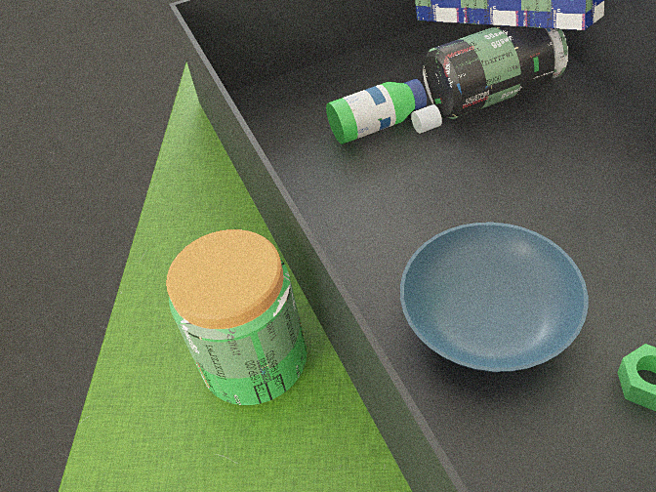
(1) Distance of the jar seen at column 492, row 66 relative to the cylinder seen at column 426, row 118, in cm? A rough figure will do. Return JSON.
Solution: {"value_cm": 8}
(2) depth from camera for the cylinder seen at column 426, row 118
Use cm. A rough figure will do. Return JSON.
Solution: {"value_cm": 70}
(3) Which one's further back, the spot at column 342, row 114 or the spot at column 552, row 351? Return JSON.
Solution: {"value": "spot at column 342, row 114"}
(4) Camera distance of the jar seen at column 492, row 66, in cm? A rough figure will do. Return JSON.
Solution: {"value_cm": 68}
(5) How much distance separates the camera from the spot at column 598, row 222, in cm? A rough figure will do. Return JSON.
Solution: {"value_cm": 61}
(6) Judging by depth only, is the spot at column 47, row 474 nearer to the viewer than the spot at column 351, row 232? Return JSON.
Solution: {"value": false}
(7) What's the camera's distance to the spot at column 161, row 364, in cm? A rough figure will do. Return JSON.
Solution: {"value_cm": 57}
(8) If I'm looking through this camera, how far away is the spot at column 433, row 206, in cm? A rough figure will do. Return JSON.
Solution: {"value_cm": 64}
